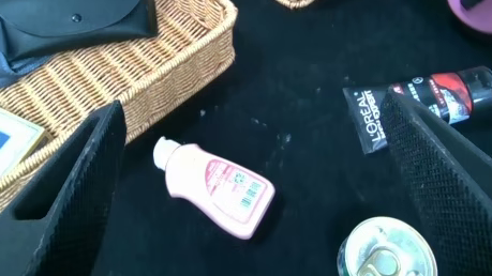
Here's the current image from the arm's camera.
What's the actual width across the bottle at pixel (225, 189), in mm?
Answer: roughly 44 mm
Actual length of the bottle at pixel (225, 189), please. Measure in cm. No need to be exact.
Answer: roughly 11 cm
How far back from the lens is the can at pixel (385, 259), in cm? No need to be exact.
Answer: roughly 26 cm
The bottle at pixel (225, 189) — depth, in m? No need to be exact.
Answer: roughly 0.29 m
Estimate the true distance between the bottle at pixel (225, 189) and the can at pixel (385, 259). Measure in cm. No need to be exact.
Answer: roughly 13 cm
